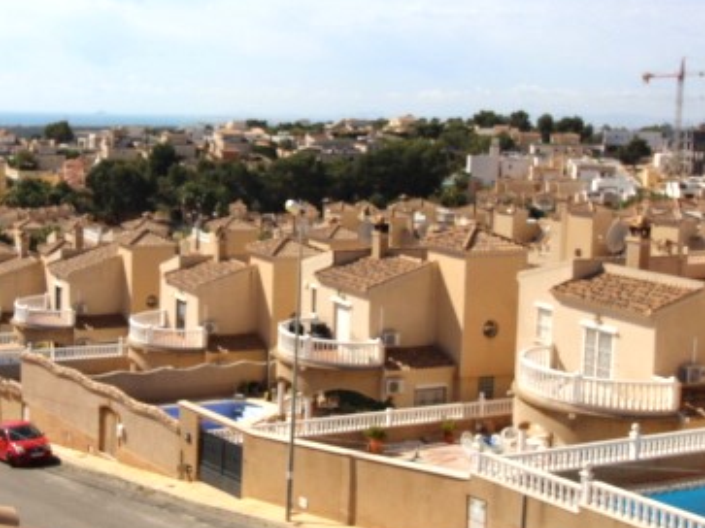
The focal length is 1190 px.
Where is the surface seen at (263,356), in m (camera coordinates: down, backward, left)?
(3.20, -41.21, 3.10)

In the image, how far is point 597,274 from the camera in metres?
31.5

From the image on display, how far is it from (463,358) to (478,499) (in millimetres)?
11900

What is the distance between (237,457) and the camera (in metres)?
29.4

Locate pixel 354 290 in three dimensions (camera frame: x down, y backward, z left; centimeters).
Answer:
(78, -3546, -4)

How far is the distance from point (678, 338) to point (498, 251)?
7.97m

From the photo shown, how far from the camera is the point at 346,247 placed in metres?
42.4

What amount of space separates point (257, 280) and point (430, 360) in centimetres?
914

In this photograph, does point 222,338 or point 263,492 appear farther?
point 222,338

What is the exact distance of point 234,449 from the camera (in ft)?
96.9

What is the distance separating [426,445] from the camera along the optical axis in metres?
30.5

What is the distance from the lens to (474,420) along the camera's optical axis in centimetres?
3215

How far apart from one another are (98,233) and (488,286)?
137ft

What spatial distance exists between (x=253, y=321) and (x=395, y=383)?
9.19 metres

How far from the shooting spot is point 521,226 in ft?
160

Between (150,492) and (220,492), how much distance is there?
1762mm

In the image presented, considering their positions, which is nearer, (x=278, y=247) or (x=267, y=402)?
(x=267, y=402)

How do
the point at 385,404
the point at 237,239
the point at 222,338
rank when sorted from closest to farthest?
the point at 385,404, the point at 222,338, the point at 237,239

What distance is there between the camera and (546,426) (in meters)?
28.5

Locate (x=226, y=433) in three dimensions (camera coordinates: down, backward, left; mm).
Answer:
(4328, -30177, 3213)

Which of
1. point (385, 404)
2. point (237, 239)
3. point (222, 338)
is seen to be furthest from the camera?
point (237, 239)

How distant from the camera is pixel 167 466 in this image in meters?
32.0

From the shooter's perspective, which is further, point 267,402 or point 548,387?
point 267,402
